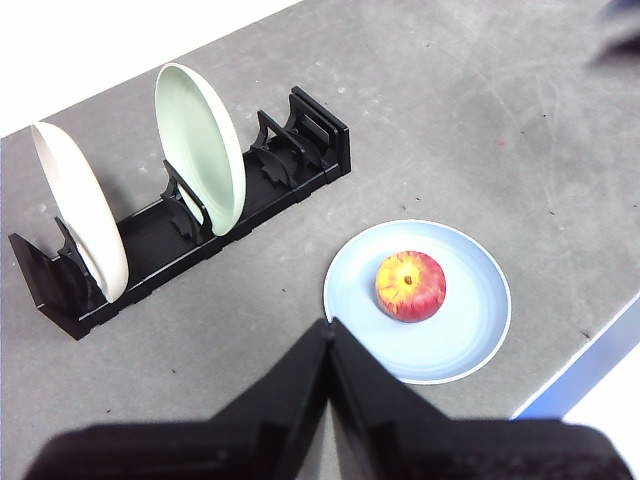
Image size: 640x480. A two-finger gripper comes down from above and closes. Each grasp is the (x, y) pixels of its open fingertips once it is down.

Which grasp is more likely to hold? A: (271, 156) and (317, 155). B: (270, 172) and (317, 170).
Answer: A

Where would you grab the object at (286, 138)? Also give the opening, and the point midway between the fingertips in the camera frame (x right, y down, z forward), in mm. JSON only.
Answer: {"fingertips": [[260, 149], [300, 136]], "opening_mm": 57, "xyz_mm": [-62, -131, 608]}

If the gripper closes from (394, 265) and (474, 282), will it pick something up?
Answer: No

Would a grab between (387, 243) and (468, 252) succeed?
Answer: No

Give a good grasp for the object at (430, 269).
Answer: [[368, 283], [453, 297]]

